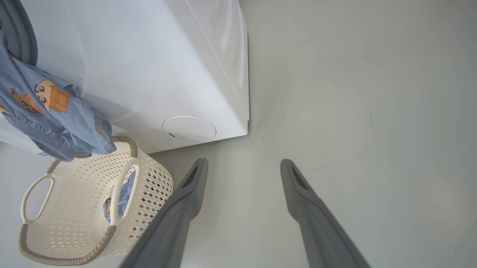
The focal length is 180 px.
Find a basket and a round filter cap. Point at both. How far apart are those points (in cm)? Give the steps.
Basket: at (149, 194), depth ≈ 32.8 cm
Round filter cap: at (189, 129), depth ≈ 36.4 cm
Difference across the image ≈ 13.4 cm
Depth difference = 36.4 - 32.8 = 3.6 cm
Straight-line distance = √(difference across the image² + depth difference²) = √(13.4² + 3.6²) = 13.9 cm
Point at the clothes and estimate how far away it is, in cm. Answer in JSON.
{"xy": [49, 111], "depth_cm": 25.9}
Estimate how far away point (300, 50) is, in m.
0.474
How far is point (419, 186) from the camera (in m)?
0.256
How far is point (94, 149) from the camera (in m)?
0.304
